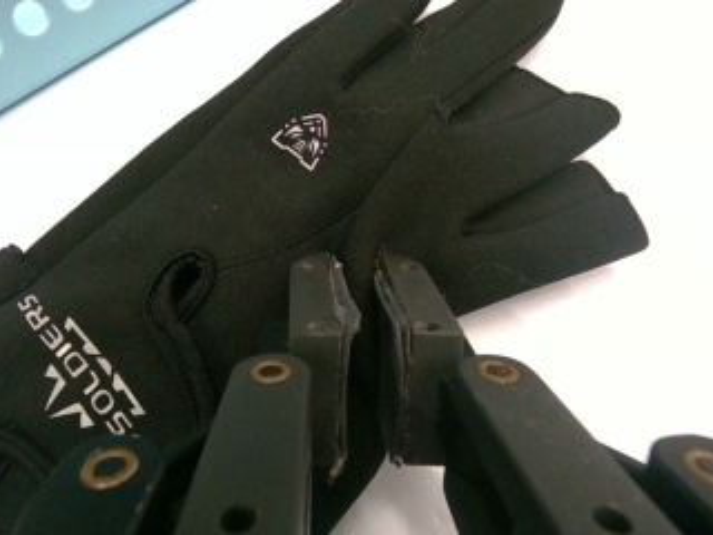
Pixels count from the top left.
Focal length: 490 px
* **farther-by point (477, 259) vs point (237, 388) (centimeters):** 4.0
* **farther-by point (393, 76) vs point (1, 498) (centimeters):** 4.7
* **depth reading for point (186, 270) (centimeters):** 9.6
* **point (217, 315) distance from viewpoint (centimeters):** 9.5
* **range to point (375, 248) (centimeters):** 10.3
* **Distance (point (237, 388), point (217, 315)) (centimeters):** 3.4
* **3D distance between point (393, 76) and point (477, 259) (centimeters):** 5.6
